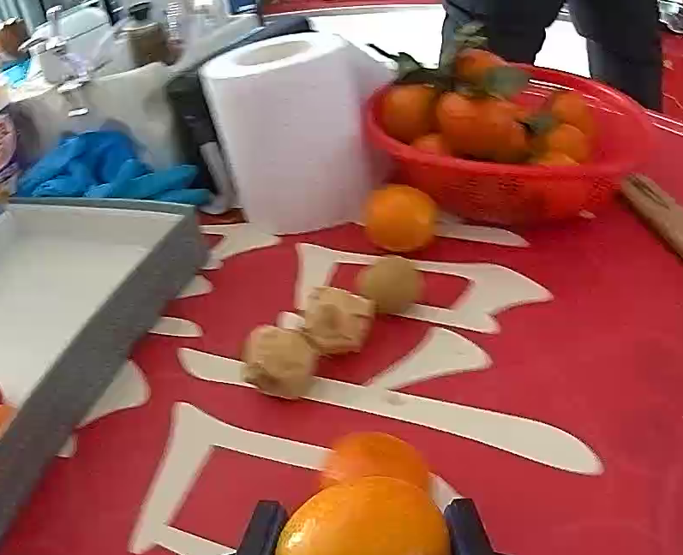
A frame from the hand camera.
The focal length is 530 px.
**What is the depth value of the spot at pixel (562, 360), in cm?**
20.4 centimetres from the camera.

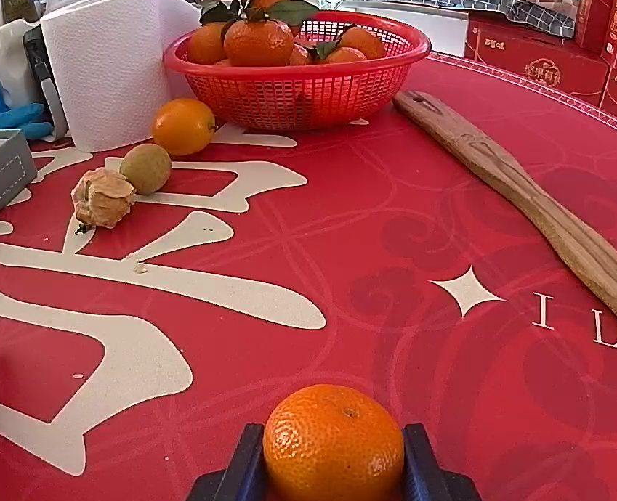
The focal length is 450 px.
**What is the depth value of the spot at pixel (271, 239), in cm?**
19.3 centimetres from the camera.

